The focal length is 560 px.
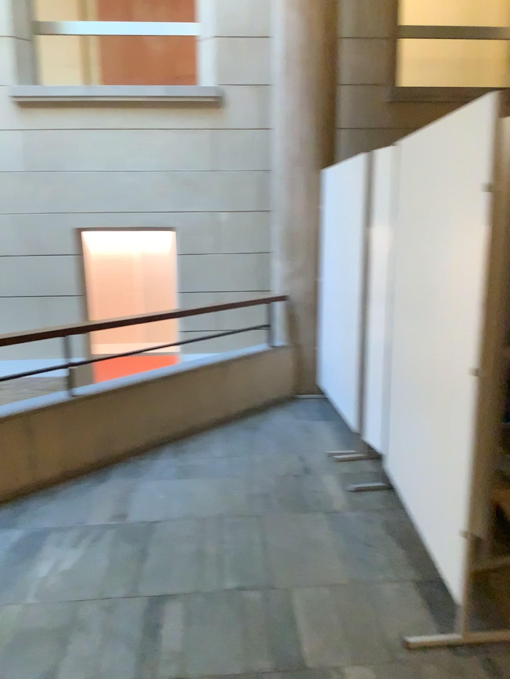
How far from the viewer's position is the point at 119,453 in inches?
150

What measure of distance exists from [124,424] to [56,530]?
1044 mm

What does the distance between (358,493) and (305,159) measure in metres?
2.76

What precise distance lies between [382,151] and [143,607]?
2426 millimetres

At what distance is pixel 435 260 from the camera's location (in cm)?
215

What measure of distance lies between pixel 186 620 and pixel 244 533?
64 centimetres

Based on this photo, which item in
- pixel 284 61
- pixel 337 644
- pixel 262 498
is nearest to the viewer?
pixel 337 644

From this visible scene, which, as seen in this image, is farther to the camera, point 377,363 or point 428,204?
point 377,363

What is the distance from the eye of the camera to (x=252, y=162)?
4.99 m

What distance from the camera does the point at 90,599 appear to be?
7.72 feet

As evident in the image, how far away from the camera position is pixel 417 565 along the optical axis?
2.54 metres

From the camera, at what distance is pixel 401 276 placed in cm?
262

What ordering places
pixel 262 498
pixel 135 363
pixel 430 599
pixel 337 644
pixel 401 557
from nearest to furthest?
pixel 337 644 < pixel 430 599 < pixel 401 557 < pixel 262 498 < pixel 135 363

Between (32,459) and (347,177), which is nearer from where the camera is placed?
(32,459)

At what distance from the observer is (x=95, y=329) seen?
3.63 metres

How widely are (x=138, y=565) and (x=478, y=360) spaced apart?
176 cm

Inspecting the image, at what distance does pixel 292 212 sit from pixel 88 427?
7.80ft

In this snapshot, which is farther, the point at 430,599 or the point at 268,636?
the point at 430,599

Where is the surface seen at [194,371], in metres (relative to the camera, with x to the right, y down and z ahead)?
(-0.45, 0.30, 4.27)

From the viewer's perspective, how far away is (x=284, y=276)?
4.79 m

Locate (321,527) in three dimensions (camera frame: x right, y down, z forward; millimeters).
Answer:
(342, 993, 2859)

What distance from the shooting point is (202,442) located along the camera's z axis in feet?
13.1

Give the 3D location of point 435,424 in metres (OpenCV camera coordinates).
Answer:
(0.69, 0.35, 2.14)
